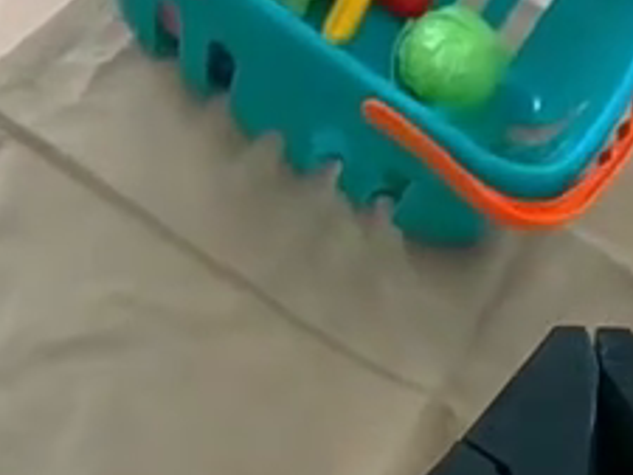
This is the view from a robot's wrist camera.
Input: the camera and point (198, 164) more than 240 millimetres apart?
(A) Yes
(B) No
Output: (A)
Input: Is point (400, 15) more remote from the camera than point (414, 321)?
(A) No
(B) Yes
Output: (B)
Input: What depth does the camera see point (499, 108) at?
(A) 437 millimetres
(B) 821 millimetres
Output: (A)
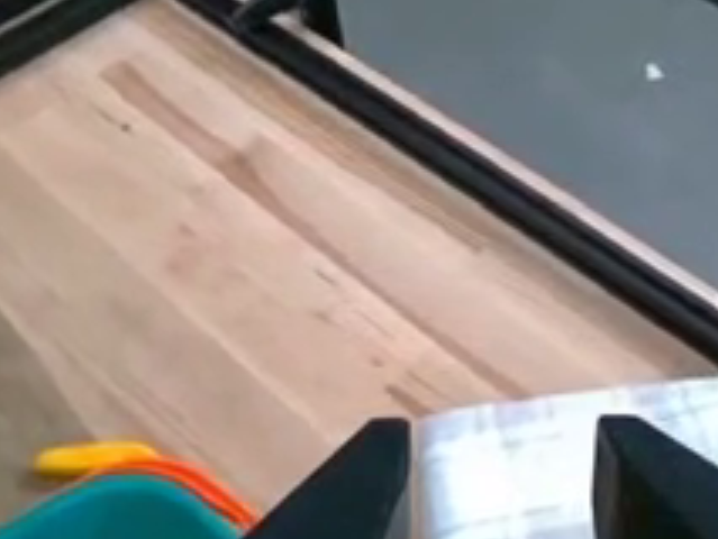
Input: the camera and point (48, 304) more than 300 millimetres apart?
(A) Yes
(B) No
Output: (A)
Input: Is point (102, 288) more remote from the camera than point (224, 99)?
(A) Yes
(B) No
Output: (B)
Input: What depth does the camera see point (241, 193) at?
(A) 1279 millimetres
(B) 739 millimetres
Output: (B)
